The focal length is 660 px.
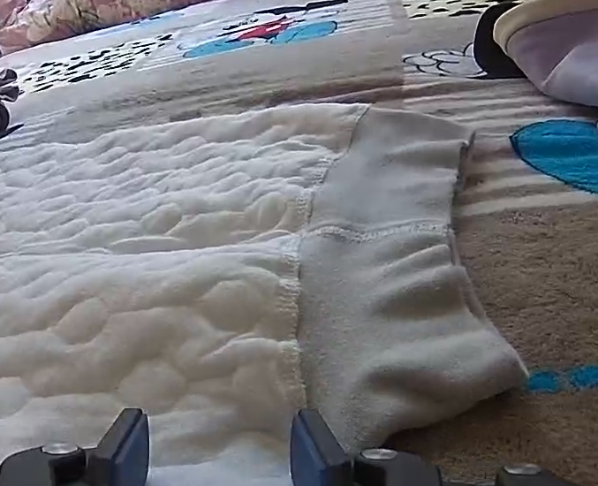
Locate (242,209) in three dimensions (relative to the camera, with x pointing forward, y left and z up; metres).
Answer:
(0.274, 0.023, 0.014)

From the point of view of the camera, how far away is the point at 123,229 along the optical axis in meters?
0.283

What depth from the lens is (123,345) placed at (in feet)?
0.624

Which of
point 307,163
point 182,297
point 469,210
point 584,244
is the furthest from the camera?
point 307,163

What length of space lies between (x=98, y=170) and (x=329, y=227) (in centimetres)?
17.3

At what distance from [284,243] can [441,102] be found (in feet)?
0.723

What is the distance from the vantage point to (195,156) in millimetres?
345

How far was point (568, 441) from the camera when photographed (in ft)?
0.481

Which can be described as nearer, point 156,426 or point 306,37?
point 156,426

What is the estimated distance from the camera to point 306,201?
263mm

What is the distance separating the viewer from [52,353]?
0.639ft

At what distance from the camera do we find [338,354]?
18.0 cm

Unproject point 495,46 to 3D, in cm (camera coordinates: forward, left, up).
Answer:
(43.7, -14.0, 13.8)

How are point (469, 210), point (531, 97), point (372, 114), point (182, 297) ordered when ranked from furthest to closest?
point (531, 97), point (372, 114), point (469, 210), point (182, 297)

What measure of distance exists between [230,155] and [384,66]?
0.220 meters

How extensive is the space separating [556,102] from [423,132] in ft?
0.384

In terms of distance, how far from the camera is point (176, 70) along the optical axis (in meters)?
0.668

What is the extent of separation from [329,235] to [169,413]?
92 millimetres

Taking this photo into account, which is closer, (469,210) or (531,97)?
(469,210)

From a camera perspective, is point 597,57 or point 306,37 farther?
point 306,37

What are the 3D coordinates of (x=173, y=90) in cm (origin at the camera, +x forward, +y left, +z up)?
(54.3, 10.5, 13.0)

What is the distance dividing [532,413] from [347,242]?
9.5 cm

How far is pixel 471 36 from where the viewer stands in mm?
564
